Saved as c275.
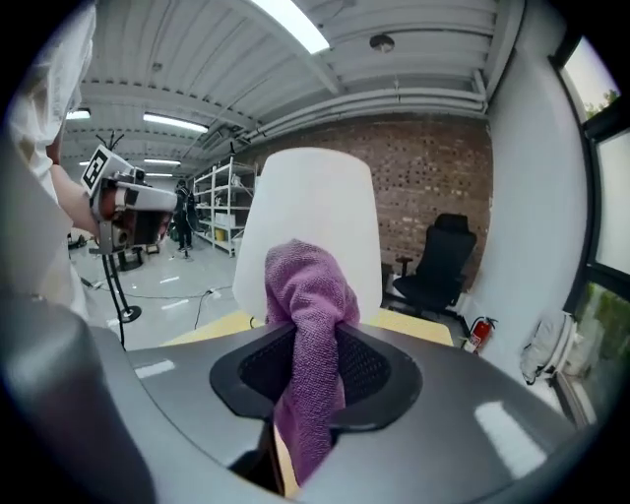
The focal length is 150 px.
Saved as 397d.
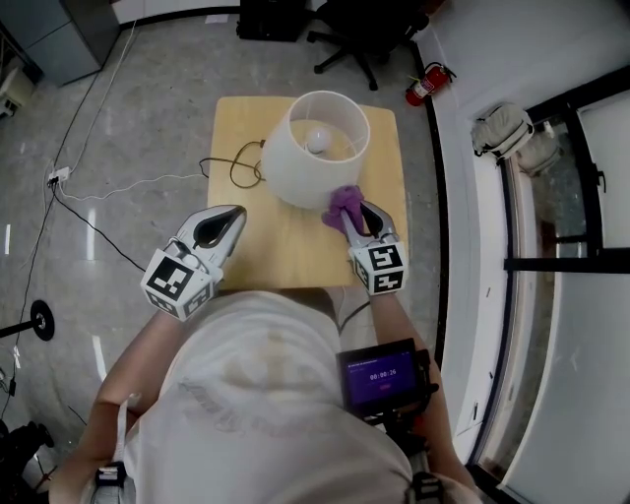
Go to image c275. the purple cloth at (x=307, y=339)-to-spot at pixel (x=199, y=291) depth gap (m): 1.4
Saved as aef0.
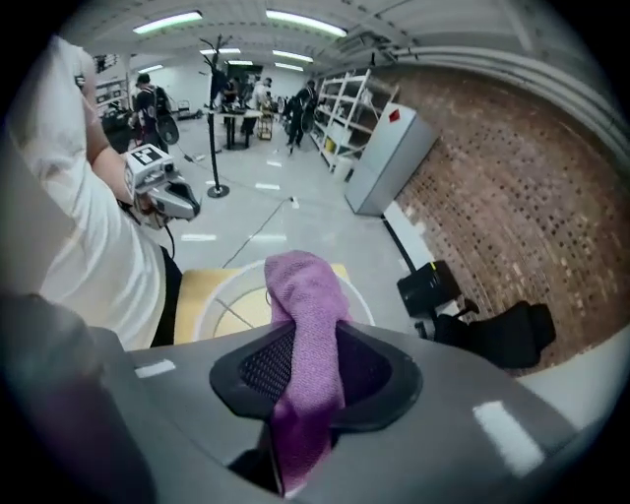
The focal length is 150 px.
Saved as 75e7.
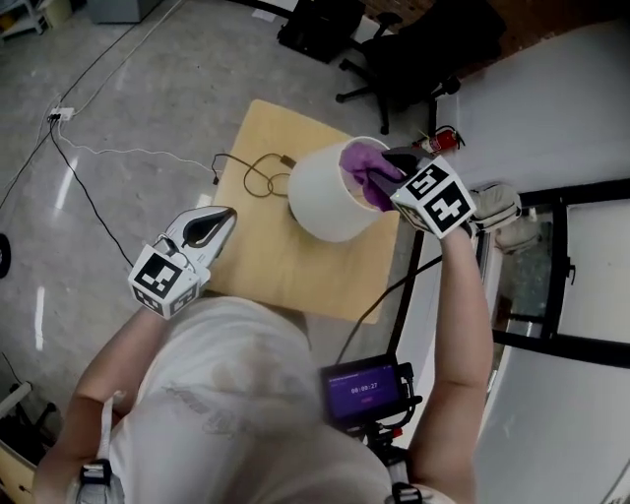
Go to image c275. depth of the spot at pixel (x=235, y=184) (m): 2.7
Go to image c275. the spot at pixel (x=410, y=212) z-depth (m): 1.6
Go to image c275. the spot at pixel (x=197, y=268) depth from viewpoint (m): 2.1
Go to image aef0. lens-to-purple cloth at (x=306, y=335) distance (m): 0.1
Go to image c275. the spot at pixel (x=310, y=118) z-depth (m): 1.8
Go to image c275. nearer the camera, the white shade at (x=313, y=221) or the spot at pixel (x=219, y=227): white shade at (x=313, y=221)
